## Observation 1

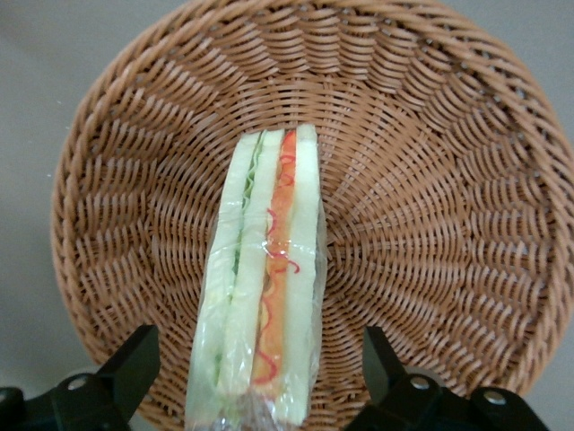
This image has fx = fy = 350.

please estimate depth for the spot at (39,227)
0.262 metres
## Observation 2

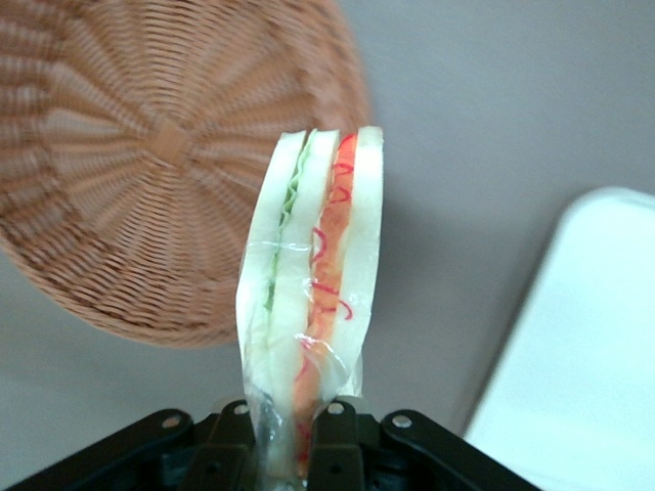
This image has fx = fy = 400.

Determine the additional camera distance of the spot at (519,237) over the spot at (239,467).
0.208 metres
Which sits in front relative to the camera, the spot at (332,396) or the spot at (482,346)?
the spot at (332,396)
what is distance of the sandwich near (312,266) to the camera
0.136 metres
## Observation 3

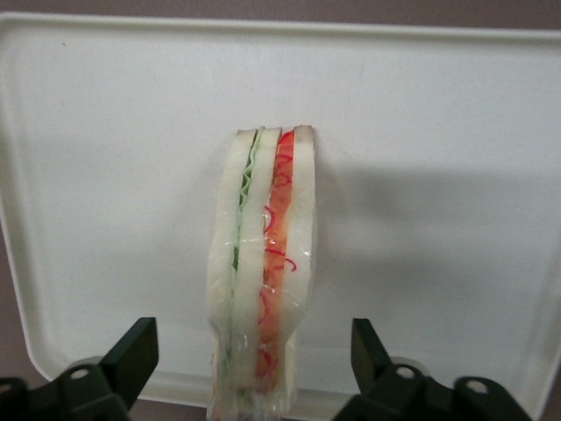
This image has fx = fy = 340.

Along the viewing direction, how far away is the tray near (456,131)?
0.196 metres
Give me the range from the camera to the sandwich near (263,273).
0.145 metres
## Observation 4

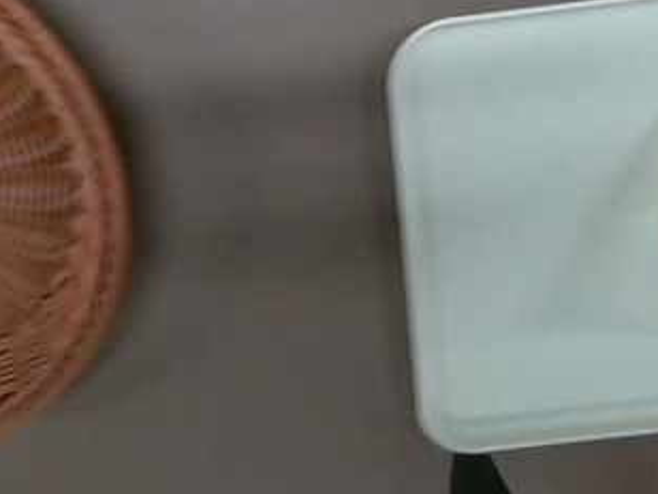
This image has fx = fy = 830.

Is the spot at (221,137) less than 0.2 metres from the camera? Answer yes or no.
no
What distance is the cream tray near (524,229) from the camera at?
0.485 metres
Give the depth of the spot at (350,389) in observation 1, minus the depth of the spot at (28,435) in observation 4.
-0.273 metres
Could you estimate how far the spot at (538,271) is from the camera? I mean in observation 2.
0.301 metres
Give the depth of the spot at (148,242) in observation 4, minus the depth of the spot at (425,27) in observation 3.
0.297 metres
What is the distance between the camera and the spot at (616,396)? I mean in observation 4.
0.527 metres
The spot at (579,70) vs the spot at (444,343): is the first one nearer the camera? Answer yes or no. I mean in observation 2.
yes
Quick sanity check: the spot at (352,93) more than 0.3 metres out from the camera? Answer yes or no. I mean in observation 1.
no
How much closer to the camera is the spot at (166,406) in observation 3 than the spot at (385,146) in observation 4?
0.184 metres
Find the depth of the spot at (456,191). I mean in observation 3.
0.206 metres
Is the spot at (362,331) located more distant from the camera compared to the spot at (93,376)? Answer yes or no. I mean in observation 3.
yes
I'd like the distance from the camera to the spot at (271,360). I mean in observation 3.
0.140 metres
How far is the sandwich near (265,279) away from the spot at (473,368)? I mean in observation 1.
0.152 metres
